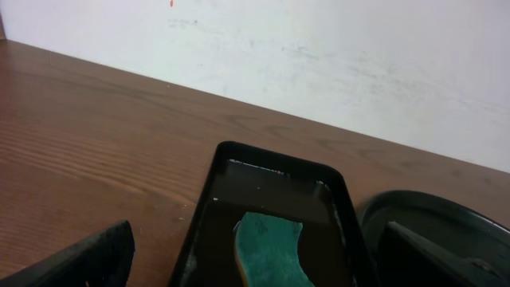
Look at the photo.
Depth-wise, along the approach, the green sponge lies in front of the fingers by 13 cm.
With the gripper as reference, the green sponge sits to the right.
